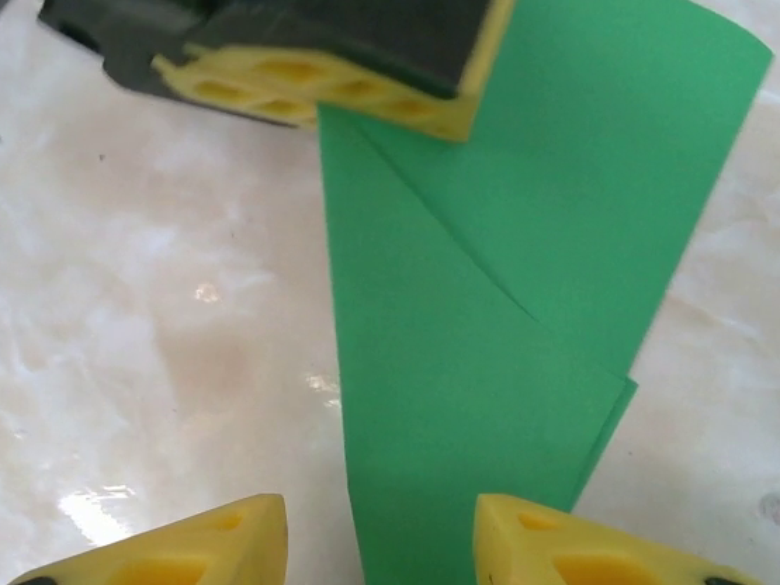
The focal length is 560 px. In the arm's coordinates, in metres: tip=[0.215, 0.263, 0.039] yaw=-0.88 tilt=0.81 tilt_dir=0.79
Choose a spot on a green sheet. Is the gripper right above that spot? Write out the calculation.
Green sheet: at (505, 263)
Where the gripper would land: (395, 519)
Gap right in the image ~ 0.028 m
Gap up in the image ~ 0.059 m
Image right, in the arm's axes = (cos(yaw), sin(yaw)) = (cos(-0.88), sin(-0.88)) = (0.637, -0.771)
Image up, in the arm's axes = (-sin(yaw), cos(yaw)) = (0.771, 0.637)
Move = gap right * image right + gap up * image up = 0.028 * (0.637, -0.771) + 0.059 * (0.771, 0.637) = (0.063, 0.016) m
Goal = tip + move = (0.215, 0.263) + (0.063, 0.016) = (0.278, 0.279) m
Length of the move = sqrt(0.063**2 + 0.016**2) = 0.065 m
Lined up (within 0.02 m)? 0.065 >= 0.02, so no
